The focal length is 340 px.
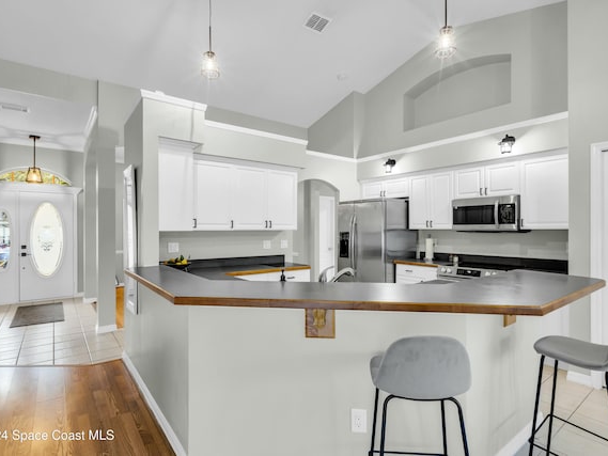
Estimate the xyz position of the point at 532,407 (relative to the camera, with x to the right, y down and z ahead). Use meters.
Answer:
(1.50, 1.18, 2.22)

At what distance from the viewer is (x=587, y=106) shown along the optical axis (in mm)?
2933

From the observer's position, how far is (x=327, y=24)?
4.17 metres

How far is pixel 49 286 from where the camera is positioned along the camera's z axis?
6443 mm

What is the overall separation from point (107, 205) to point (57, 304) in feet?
9.16

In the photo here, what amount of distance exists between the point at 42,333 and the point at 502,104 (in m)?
6.54

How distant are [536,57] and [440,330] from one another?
375cm

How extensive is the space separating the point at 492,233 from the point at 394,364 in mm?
3602

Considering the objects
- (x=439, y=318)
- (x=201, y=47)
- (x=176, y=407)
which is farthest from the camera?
(x=201, y=47)

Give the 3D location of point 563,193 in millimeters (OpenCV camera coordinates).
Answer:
(2686, -354, 3501)

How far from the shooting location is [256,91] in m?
5.02

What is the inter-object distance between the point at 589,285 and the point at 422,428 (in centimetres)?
125

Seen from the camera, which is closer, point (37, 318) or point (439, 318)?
point (439, 318)

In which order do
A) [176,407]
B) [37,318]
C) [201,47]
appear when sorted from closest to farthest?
[176,407] → [201,47] → [37,318]

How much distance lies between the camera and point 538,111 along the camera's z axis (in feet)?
12.3

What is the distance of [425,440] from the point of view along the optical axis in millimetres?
1756

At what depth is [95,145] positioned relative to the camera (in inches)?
193

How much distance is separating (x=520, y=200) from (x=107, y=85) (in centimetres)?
516

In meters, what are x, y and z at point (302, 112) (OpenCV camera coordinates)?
(-0.01, -1.94, 5.79)

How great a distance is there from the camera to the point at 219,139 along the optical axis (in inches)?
157

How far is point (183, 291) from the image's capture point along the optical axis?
186 centimetres

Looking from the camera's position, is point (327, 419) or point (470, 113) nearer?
point (327, 419)

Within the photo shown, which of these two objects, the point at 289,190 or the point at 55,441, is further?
the point at 289,190
